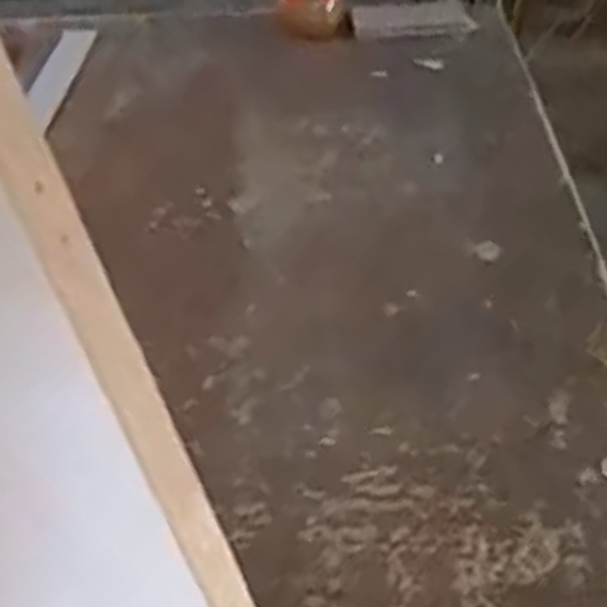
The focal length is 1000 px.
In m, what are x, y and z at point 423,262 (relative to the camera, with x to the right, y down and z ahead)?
(0.130, -0.044, 1.092)

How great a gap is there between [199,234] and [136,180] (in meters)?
0.128

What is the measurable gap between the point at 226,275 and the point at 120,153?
27.5 centimetres

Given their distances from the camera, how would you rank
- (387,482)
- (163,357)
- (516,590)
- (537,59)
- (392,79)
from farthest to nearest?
(537,59) → (392,79) → (163,357) → (387,482) → (516,590)

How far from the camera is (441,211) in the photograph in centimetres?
116.8

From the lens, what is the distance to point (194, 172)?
4.035 feet

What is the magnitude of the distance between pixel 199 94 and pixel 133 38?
162mm

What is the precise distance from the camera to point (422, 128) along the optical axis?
130.2 cm

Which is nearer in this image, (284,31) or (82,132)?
(82,132)

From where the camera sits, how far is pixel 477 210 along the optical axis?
1.169 m

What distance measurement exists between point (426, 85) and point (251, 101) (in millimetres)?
244

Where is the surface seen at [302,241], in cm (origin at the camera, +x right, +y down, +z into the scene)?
(-0.1, -7.1, 114.0)

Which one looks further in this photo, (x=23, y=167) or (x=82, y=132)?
(x=82, y=132)

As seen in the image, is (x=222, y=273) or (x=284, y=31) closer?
(x=222, y=273)

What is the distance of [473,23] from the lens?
1.600 m

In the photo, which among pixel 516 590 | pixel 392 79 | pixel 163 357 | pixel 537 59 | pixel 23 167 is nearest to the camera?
pixel 23 167

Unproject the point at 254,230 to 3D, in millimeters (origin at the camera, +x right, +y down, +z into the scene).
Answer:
(-57, -84, 1156)

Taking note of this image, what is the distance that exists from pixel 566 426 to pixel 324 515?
24.0 centimetres

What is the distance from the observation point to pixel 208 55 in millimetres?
1448

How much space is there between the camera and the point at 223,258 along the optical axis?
3.655ft

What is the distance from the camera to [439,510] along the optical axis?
0.825 metres

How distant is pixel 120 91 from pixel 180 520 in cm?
127.3

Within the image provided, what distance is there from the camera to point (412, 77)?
1.416 m
